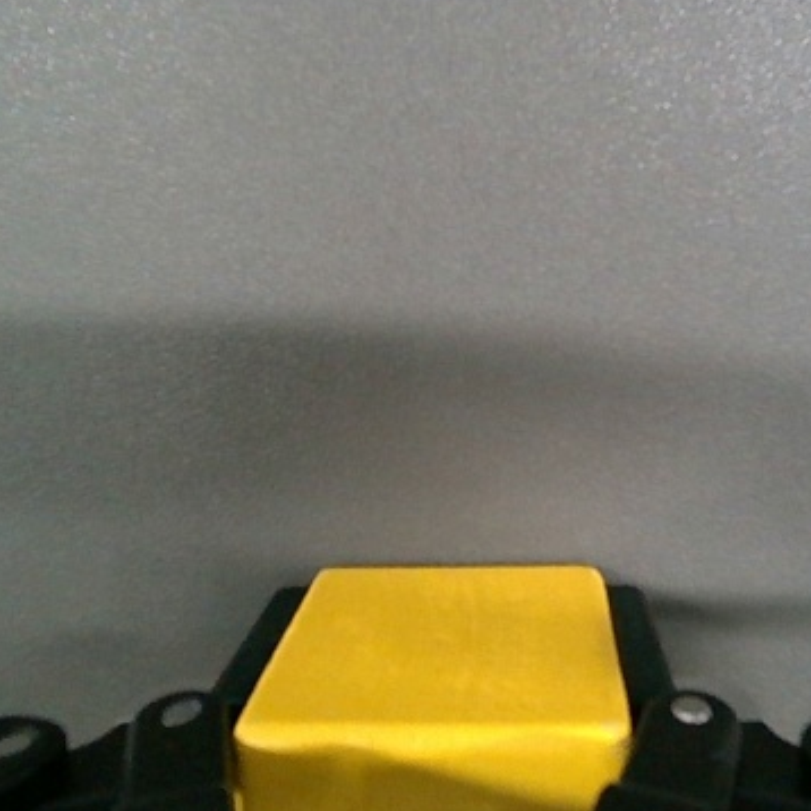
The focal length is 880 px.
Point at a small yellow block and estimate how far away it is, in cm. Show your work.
Position in the image: (433, 723)
Edge pixels: (238, 721), (628, 721)
Size in the image = 628 - 238 = 390 px
Actual size: about 4.8 cm
Depth = focal length * actual size / size in the image = 880 * 4.8 / 390 = 10.8 cm
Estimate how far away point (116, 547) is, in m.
0.148
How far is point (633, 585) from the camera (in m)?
0.149
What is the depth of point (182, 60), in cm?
13.9
